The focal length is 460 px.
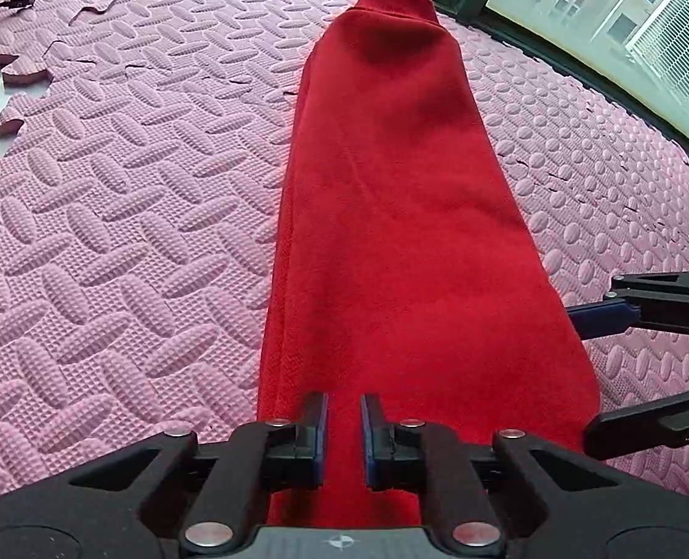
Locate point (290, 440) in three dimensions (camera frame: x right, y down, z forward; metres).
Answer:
(-0.014, 0.041, 0.110)

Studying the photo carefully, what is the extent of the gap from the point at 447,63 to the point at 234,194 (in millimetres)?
179

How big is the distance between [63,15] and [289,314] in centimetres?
32.1

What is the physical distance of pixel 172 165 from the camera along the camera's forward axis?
0.228 metres

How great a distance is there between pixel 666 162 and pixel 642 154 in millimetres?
92

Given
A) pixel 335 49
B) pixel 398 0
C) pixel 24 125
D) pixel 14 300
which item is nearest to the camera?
pixel 14 300

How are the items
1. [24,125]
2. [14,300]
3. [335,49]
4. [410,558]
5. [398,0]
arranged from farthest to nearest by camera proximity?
[398,0]
[335,49]
[24,125]
[14,300]
[410,558]

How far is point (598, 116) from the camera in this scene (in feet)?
1.722

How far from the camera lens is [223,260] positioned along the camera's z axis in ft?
0.682

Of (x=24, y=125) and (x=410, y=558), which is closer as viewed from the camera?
(x=410, y=558)

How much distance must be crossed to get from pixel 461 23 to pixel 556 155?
0.260 metres

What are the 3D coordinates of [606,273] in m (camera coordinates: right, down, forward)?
(0.207, -0.006, 0.321)

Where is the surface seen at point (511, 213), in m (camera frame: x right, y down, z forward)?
(0.095, -0.038, 0.248)

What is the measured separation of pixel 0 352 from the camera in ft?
0.479

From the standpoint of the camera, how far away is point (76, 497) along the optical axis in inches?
2.38

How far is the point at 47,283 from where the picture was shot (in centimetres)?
16.9

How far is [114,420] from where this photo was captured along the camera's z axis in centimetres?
15.2

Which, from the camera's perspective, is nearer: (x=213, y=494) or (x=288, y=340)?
(x=213, y=494)

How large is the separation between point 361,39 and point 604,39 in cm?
54.3

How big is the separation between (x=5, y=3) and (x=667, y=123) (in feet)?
3.267

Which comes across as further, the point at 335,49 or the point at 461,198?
the point at 335,49

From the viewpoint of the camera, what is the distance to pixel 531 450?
0.087m

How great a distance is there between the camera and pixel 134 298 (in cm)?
18.2
